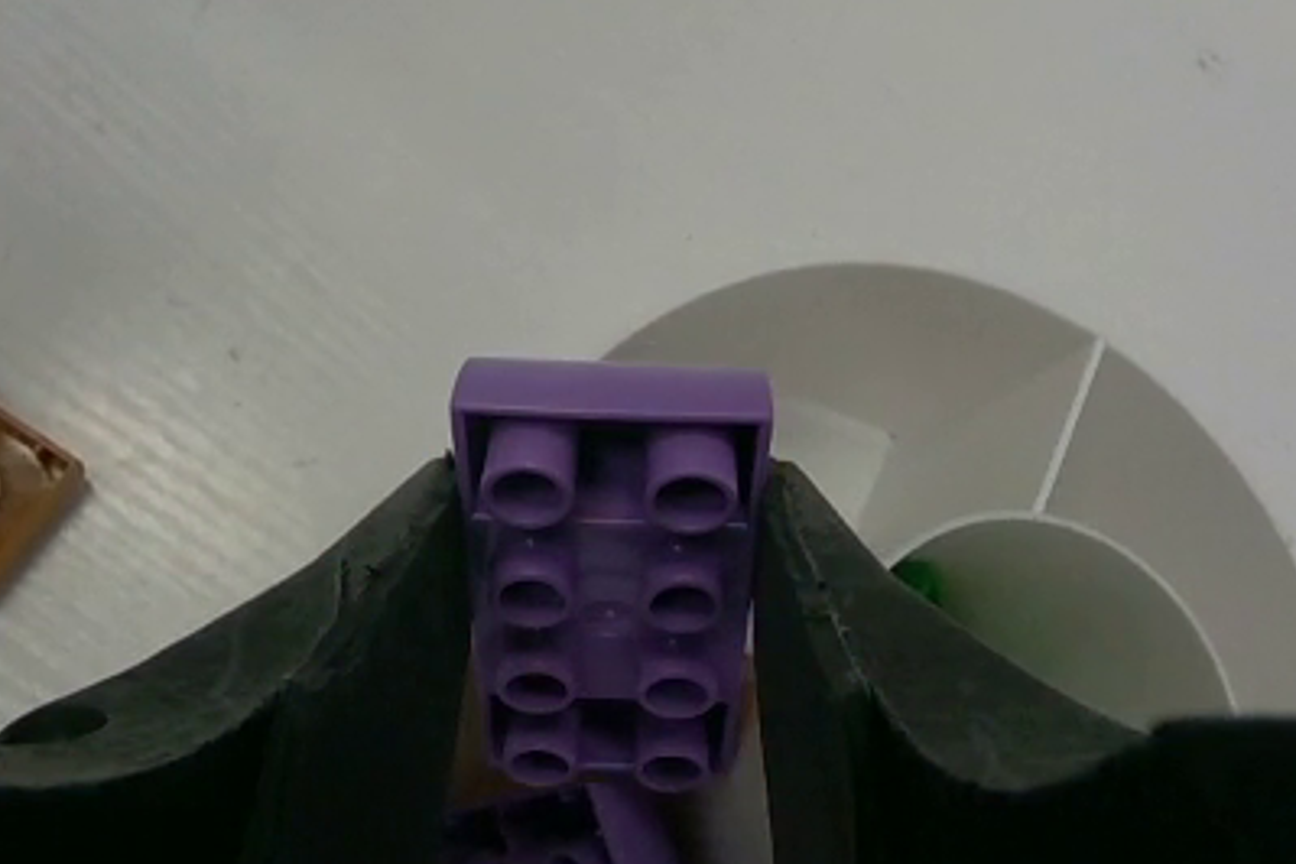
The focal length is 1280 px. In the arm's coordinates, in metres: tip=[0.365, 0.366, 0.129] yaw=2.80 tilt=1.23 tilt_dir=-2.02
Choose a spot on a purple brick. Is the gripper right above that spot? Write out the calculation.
Purple brick: at (612, 479)
Spot straight below the gripper: (610, 492)
Gap right in the image ≈ -0.003 m
Gap up in the image ≈ -0.002 m
Image right, in the arm's axes = (cos(yaw), sin(yaw)) = (cos(2.80), sin(2.80)) = (-0.942, 0.335)
Image up, in the arm's axes = (-sin(yaw), cos(yaw)) = (-0.335, -0.942)
Move = gap right × image right + gap up × image up = -0.003 × (-0.942, 0.335) + (-0.002) × (-0.335, -0.942) = (0.003, 0.001) m
New position = tip + move = (0.365, 0.366) + (0.003, 0.001) = (0.368, 0.367) m
Distance to move = √(0.003² + 0.001²) = 0.003 m
Lined up (within 0.02 m)? 0.003 < 0.02, so yes
